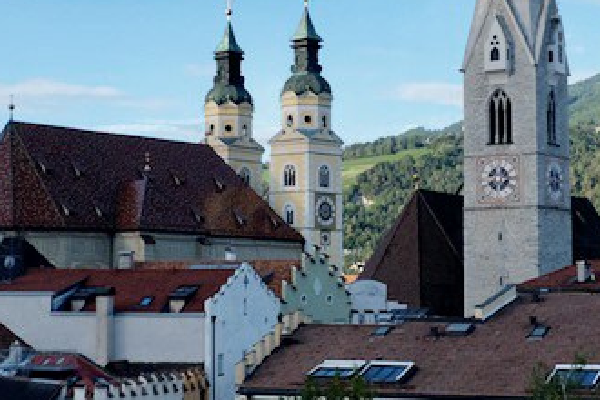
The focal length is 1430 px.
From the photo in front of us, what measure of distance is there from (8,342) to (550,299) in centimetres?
2634

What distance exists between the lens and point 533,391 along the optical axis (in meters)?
32.2

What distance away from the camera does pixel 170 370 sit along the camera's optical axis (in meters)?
59.7

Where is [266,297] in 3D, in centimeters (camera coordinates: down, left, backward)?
(449, 154, -6623)

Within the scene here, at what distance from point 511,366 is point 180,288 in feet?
85.7

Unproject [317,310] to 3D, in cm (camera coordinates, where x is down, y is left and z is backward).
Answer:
(543, -86, -7072)

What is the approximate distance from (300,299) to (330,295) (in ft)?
13.1

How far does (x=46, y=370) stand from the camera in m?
56.0

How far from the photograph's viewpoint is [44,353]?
60266 millimetres

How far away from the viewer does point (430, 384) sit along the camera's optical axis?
134 ft

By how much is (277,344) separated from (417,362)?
5958 mm

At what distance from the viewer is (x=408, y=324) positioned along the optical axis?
4709cm

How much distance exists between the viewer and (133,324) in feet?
206

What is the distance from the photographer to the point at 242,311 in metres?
63.9

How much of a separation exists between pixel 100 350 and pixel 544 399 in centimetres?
3557

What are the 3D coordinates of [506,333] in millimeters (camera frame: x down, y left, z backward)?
(4136, -6384, -44098)

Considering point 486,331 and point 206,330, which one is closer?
point 486,331

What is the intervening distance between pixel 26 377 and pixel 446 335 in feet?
59.7

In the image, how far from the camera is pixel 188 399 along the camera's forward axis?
57.9 m
